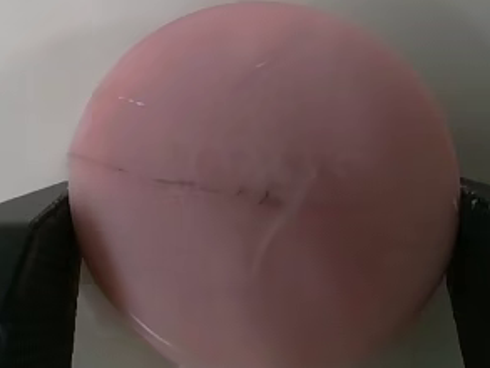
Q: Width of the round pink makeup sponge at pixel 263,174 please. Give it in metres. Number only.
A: 0.049
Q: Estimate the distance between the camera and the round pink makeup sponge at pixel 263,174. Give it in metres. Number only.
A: 0.081
